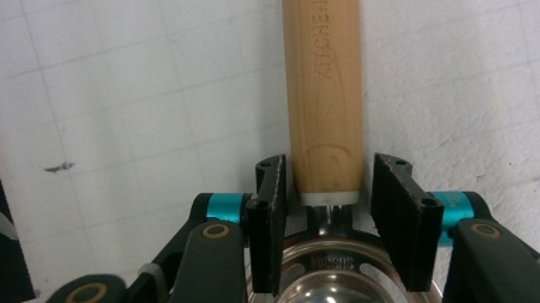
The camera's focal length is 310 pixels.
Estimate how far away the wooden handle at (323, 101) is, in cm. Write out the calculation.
Actual size ~ 2.1 cm
Edges: (289, 103), (361, 100)
Apparent size = sqrt((361 - 289)**2 + (103 - 100)**2) = 72 px
Distance from the camera = focal length * actual size / apparent size = 310 * 2.1 / 72 = 9.0 cm
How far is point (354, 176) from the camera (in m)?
0.086
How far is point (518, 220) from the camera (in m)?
0.105
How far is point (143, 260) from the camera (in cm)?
11.3
